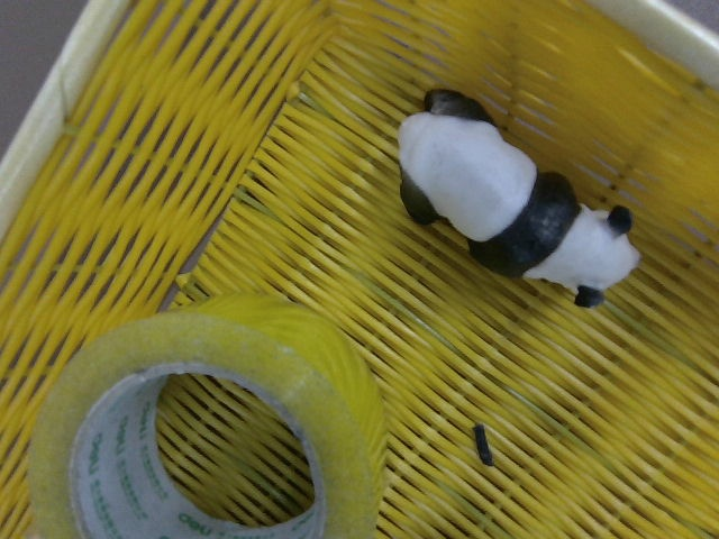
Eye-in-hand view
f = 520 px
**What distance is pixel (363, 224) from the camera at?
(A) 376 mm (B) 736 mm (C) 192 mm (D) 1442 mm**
C

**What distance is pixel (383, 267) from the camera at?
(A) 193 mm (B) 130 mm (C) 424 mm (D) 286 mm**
A

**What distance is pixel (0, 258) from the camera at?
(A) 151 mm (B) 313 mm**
A

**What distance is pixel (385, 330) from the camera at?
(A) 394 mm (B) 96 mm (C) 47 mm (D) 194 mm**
D

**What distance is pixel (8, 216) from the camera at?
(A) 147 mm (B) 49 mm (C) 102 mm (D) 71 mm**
A

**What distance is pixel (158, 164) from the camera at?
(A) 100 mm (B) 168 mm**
B

